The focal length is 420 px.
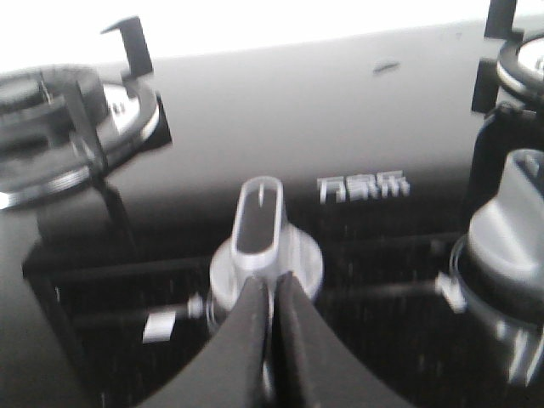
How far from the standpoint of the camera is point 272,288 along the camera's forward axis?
0.104 m

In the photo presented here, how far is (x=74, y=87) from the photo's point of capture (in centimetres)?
25.9

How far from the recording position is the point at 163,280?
0.194 meters

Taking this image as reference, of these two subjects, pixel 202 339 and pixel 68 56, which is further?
pixel 68 56

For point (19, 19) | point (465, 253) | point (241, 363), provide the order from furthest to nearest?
point (19, 19) → point (465, 253) → point (241, 363)

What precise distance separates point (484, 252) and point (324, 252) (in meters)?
0.067

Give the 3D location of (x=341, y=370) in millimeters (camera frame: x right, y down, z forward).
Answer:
(12, 31, 71)

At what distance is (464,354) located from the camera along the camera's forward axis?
14.7 centimetres

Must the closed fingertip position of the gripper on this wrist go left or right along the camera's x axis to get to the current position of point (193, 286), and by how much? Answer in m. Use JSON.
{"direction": "left", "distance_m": 0.035}

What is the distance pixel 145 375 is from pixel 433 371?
0.102 m

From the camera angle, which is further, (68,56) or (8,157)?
(68,56)

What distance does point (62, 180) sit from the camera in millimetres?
273

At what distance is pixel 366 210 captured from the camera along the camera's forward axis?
0.713 ft

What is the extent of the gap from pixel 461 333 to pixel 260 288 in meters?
0.092

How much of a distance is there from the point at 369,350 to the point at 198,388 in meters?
0.103

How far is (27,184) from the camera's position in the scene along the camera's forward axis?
26.9 centimetres

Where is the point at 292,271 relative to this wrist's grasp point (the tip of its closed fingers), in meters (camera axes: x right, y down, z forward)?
(0.008, -0.003, 0.031)

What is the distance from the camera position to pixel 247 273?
129mm

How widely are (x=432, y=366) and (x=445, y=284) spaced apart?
3.9cm

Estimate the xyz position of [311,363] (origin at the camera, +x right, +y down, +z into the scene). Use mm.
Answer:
(7, 30, 73)

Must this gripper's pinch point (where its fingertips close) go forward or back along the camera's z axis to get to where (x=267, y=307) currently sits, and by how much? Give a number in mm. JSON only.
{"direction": "back", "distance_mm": 22}

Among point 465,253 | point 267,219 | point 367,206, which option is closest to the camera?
point 267,219

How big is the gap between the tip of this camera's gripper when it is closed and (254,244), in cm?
2.3

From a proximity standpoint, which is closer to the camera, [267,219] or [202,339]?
[267,219]

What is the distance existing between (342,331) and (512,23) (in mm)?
343

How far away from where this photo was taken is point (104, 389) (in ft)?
0.499

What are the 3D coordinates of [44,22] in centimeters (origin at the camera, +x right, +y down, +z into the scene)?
(-29.4, -21.3, 54.7)
